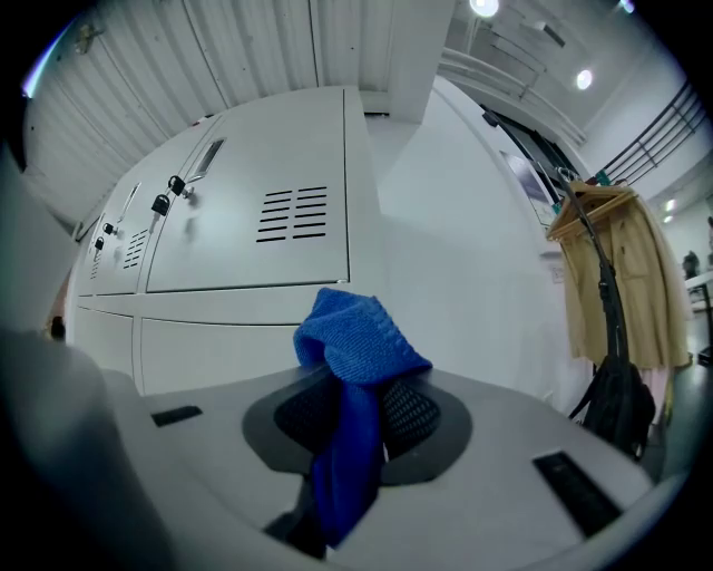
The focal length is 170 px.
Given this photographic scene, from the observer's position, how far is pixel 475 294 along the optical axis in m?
0.59

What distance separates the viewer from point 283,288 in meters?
0.13

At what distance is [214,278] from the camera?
130 millimetres

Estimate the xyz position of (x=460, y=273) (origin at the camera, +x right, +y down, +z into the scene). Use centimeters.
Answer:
(40.1, -3.1, 60.5)

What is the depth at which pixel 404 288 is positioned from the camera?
1.911ft

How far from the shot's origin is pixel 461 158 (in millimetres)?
809

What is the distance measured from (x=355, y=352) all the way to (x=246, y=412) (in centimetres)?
5.2

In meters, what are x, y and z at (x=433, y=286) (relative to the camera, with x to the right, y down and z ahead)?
(0.275, 0.016, 0.587)

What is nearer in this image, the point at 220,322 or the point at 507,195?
the point at 220,322

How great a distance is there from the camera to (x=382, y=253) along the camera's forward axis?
138 millimetres

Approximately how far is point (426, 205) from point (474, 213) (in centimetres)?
25.7

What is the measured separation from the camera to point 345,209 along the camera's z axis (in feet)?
0.49

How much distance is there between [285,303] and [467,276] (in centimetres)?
68.6

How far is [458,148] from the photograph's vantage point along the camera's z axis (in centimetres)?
84.1

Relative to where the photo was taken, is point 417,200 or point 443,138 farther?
point 443,138

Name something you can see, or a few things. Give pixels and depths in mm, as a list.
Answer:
- vented door [257, 218]: 146 mm
- blue cloth [351, 369]: 78 mm

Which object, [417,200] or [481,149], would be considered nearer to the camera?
[417,200]

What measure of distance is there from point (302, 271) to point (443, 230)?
0.69 m
